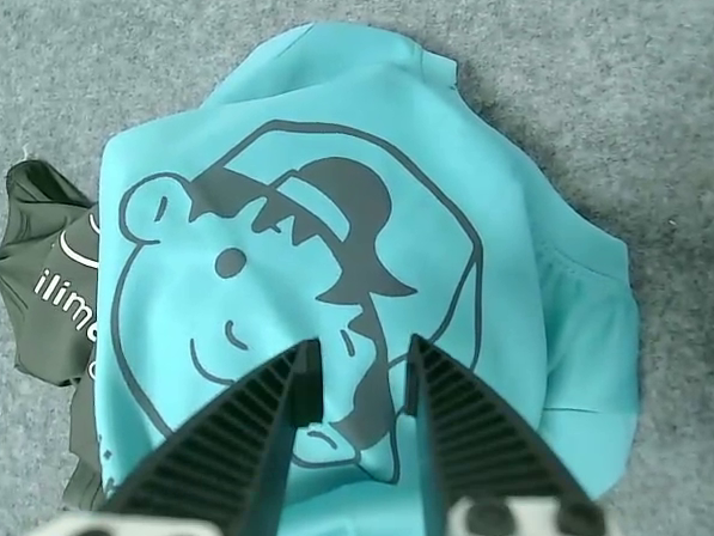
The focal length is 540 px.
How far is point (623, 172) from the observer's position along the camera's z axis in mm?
253

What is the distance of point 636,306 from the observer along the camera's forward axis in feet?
0.73

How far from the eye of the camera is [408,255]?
0.614 ft

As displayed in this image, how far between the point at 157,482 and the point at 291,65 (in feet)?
0.64

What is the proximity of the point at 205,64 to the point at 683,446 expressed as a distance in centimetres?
31.9

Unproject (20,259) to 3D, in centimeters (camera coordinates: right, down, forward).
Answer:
(-20.0, -0.5, 32.2)

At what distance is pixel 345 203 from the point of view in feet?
0.62

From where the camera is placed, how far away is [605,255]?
0.721 ft

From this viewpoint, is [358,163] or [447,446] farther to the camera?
[358,163]

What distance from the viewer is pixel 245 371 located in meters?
0.17

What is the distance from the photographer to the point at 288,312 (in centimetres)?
17.5

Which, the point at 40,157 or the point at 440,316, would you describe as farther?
the point at 40,157

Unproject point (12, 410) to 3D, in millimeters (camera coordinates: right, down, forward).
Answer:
(-213, 88, 334)

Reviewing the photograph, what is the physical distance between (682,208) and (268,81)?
0.19 meters

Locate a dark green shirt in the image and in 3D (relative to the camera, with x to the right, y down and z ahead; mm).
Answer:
[46, 286], at (-169, 10, 295)

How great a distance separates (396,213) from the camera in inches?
7.54

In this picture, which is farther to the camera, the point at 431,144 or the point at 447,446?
the point at 431,144

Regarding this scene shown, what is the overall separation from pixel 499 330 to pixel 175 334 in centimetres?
11.2
